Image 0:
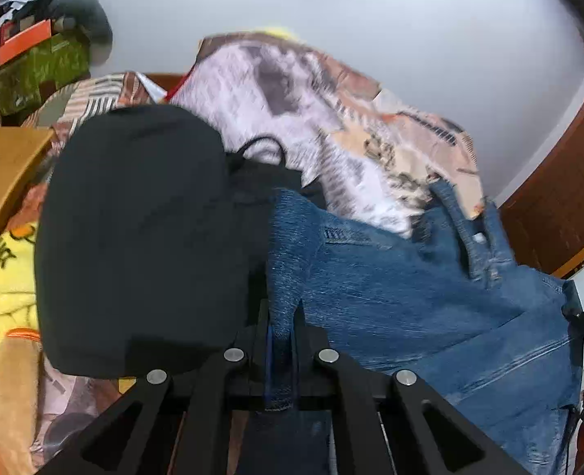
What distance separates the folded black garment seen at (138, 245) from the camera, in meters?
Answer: 0.149 meters
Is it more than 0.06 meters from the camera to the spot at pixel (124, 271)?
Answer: yes
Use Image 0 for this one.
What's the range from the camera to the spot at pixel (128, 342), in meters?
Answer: 0.118 meters
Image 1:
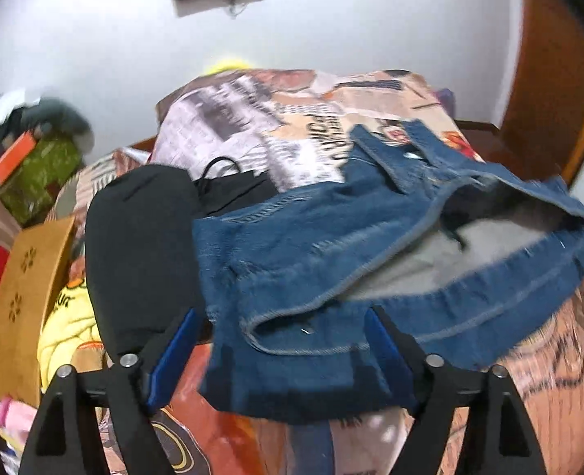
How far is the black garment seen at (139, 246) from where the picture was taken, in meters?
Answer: 0.253 meters
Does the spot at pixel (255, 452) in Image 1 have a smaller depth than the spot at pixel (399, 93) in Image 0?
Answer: yes
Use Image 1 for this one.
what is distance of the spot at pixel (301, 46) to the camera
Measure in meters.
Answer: 1.009 meters
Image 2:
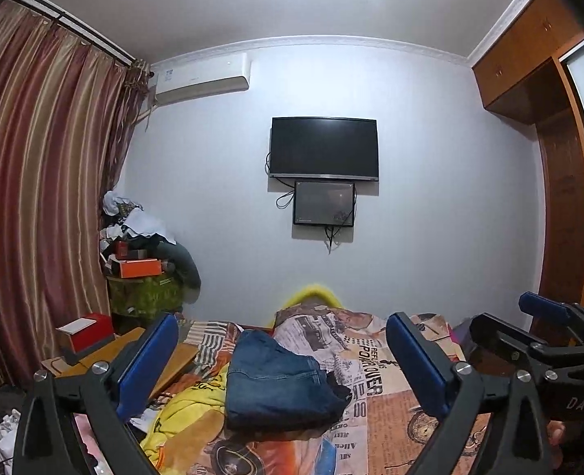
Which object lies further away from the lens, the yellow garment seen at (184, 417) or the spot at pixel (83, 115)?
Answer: the spot at pixel (83, 115)
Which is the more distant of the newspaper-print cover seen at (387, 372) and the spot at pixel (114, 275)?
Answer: the spot at pixel (114, 275)
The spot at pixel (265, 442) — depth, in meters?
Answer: 0.415 meters
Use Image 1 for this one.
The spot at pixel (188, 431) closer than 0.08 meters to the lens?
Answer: no
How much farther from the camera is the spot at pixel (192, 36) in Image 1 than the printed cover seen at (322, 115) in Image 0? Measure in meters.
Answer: 0.482 meters
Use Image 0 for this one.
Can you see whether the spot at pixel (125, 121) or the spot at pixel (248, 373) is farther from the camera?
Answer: the spot at pixel (125, 121)
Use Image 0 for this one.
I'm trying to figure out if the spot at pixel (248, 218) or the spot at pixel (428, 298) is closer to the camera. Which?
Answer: the spot at pixel (428, 298)
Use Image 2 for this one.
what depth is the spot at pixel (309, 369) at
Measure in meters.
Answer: 0.569 meters
